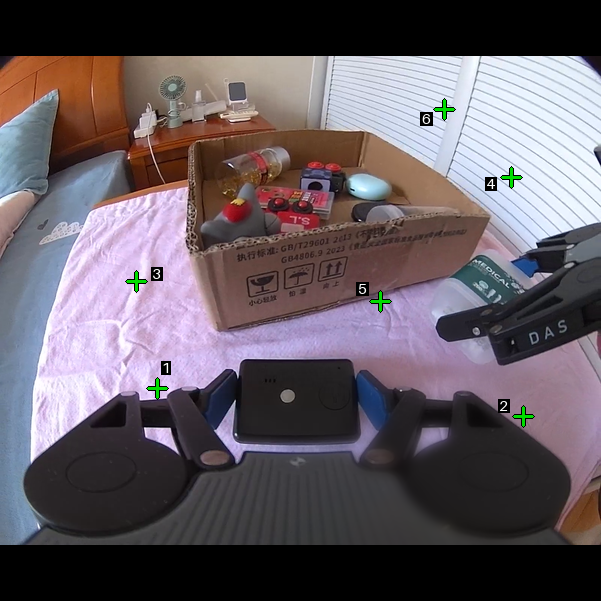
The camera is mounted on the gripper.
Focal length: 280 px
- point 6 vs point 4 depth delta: 4.3 inches
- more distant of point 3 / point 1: point 3
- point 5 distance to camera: 9.2 inches
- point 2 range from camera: 6.5 inches
